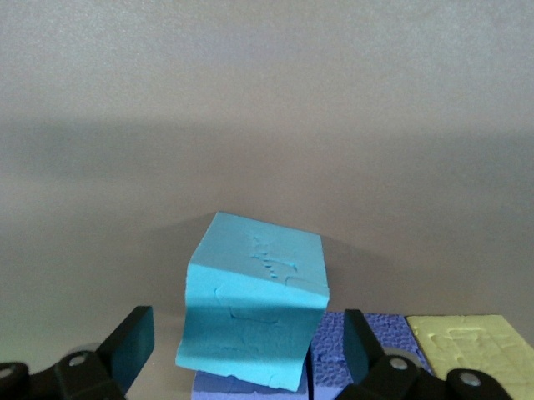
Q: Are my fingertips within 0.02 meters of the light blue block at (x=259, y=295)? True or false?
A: False.
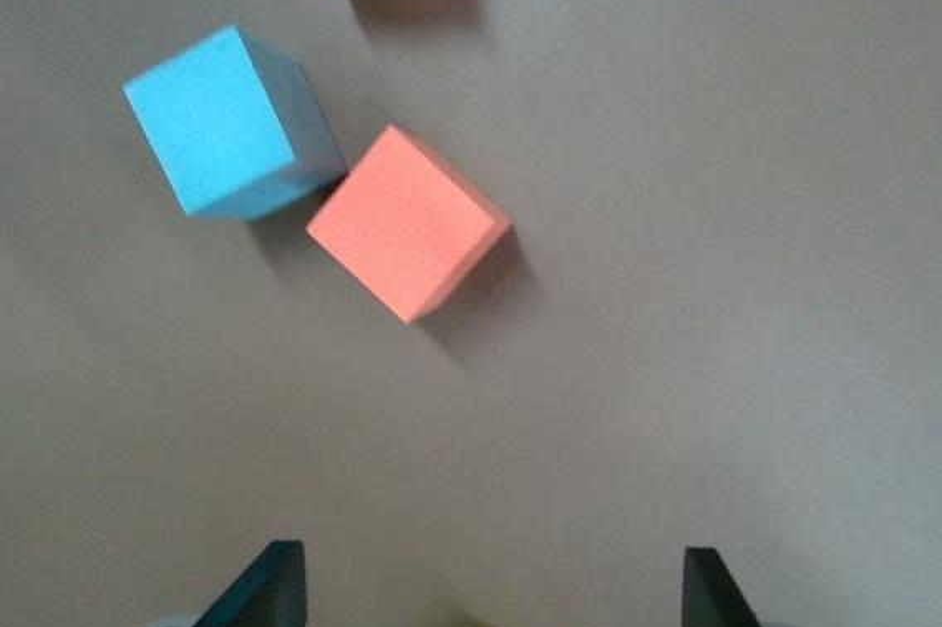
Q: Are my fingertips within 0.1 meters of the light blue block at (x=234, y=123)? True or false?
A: False.
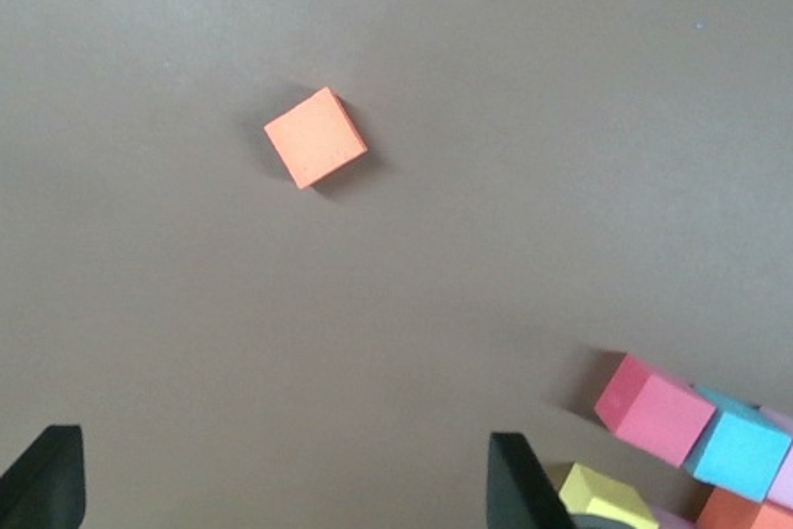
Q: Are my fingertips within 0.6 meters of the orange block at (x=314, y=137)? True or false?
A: True.
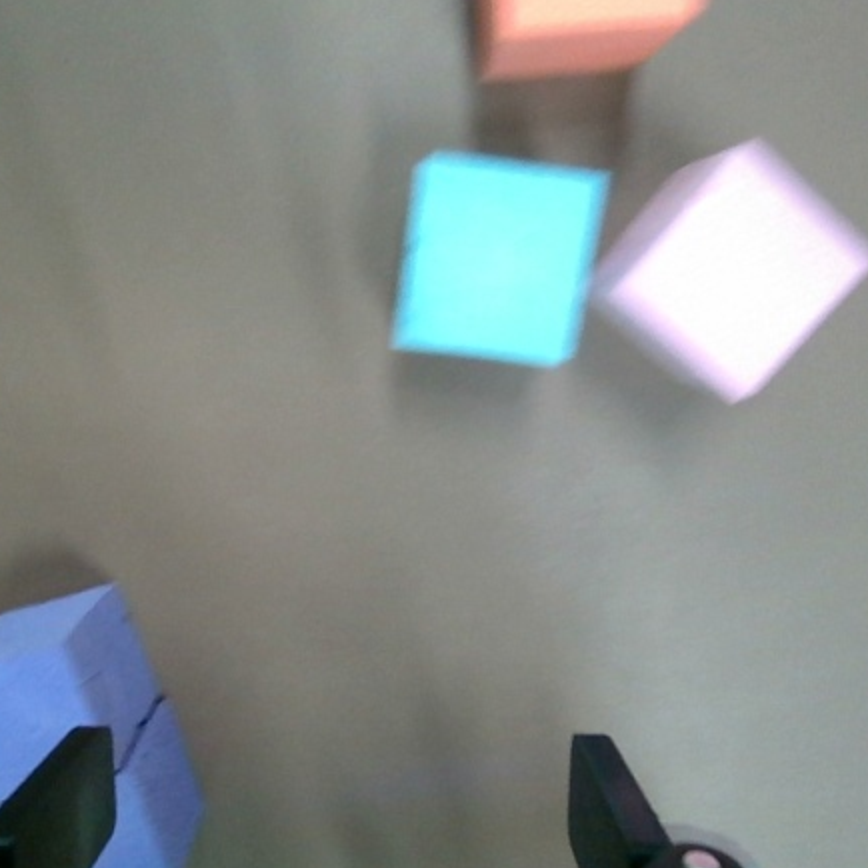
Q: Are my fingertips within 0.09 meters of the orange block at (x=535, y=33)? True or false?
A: False.
